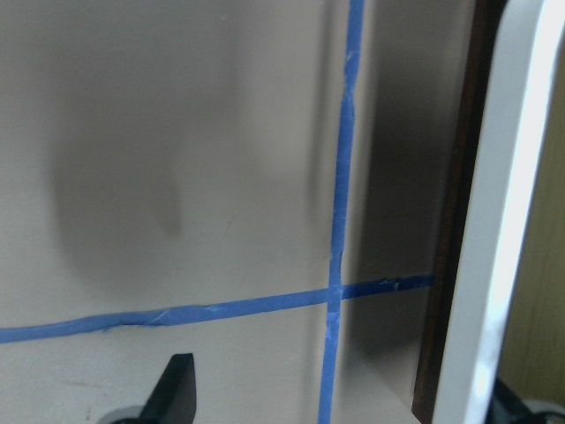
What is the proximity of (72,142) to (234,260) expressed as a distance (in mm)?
103

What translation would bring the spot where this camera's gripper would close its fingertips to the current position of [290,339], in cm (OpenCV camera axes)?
(-0.9, 2.4, 10.4)

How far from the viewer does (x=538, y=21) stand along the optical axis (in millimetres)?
141

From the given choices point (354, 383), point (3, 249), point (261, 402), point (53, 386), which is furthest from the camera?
point (354, 383)

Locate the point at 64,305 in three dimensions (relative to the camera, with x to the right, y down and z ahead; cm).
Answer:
(-11.1, 4.6, 20.6)

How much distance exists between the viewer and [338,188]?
25.3 cm

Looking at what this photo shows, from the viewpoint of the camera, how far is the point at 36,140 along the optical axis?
0.610 ft

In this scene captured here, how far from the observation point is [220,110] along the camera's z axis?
0.707ft

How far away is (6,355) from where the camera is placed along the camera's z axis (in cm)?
20.1

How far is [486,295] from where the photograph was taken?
5.73 inches

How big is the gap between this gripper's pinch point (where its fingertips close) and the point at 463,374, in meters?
0.054

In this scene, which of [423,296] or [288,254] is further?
[423,296]

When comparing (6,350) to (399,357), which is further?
(399,357)

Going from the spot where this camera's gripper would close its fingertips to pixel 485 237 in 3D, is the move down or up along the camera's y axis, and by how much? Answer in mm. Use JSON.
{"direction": "up", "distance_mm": 49}

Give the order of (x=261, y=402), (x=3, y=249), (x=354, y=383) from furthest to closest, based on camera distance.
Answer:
(x=354, y=383), (x=261, y=402), (x=3, y=249)

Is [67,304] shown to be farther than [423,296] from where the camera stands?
No

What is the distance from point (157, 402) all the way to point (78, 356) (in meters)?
0.126

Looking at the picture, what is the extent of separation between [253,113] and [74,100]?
0.285ft

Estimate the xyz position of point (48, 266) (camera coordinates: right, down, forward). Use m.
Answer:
(-0.115, 0.026, 0.199)

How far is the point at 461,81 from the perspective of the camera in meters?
0.272

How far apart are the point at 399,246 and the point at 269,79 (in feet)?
0.468

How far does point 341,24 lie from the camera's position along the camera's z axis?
231mm

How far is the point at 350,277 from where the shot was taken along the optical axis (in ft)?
0.891

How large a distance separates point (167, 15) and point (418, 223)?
0.201 m

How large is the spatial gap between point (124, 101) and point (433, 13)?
0.191 m

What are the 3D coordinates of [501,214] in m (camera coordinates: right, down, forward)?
(0.077, 0.000, 0.146)

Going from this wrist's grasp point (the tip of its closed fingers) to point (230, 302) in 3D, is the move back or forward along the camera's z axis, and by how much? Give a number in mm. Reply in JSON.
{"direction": "forward", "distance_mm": 82}
